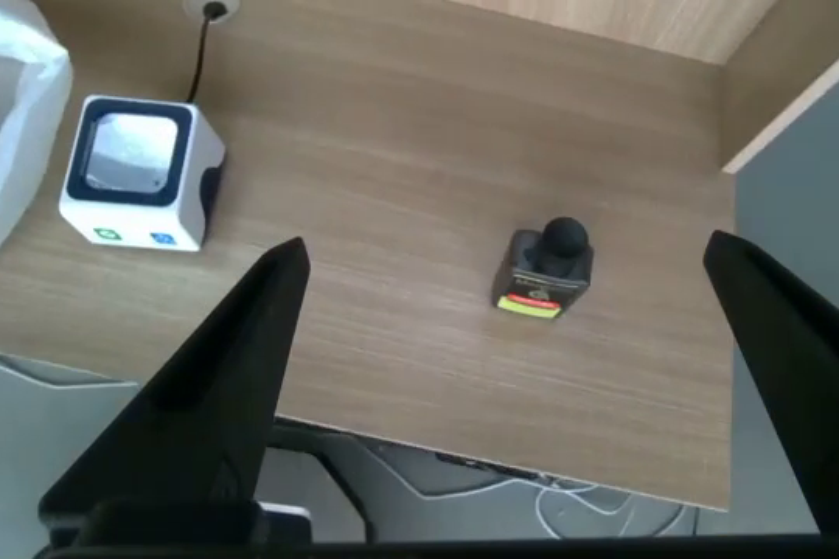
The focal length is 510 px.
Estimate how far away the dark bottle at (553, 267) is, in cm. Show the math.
Physical size ≈ 6.6 cm
Edges: (505, 257), (591, 276)
Size in the image = √((591 - 505)² + (276 - 257)²) = 88 px
Depth = focal length · physical size / size in the image = 510 · 6.6 / 88 = 38.2 cm
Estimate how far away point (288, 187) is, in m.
0.487
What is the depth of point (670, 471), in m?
0.433
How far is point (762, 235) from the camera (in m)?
1.430
